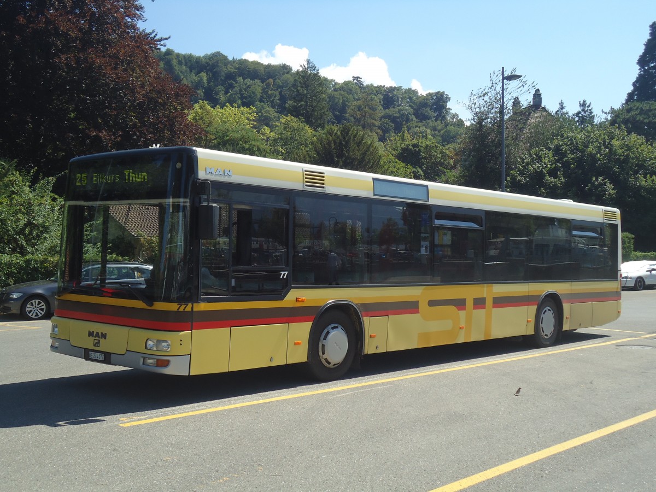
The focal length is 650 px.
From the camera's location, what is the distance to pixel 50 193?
20906 millimetres

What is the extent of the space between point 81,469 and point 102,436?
963 mm

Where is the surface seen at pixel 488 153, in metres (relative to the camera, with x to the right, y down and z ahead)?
(11.36, -6.54, 46.19)

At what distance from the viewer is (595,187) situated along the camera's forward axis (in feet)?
141

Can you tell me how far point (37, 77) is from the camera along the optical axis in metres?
24.2

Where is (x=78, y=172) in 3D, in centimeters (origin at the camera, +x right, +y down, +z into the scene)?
(-317, -94, 834)

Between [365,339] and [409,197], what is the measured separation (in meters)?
2.40

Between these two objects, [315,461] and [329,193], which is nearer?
[315,461]

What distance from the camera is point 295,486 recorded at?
4.83 metres

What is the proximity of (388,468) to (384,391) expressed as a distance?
10.2 ft

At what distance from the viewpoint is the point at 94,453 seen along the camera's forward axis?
5508 millimetres

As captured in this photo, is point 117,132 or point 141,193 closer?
point 141,193

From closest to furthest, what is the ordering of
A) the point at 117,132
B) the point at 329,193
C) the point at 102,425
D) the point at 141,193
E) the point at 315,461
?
the point at 315,461, the point at 102,425, the point at 141,193, the point at 329,193, the point at 117,132

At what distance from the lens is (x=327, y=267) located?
29.3ft

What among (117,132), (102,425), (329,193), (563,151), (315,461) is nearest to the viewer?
(315,461)

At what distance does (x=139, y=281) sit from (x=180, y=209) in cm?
98

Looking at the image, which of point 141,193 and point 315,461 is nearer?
point 315,461

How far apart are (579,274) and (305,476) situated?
10462 mm

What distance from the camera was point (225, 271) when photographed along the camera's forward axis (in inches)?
303

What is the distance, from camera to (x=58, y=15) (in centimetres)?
2412

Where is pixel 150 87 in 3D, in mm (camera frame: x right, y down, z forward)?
(-7112, -6347, 26172)

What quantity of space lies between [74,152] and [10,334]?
12659 mm

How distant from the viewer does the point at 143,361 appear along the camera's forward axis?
286 inches
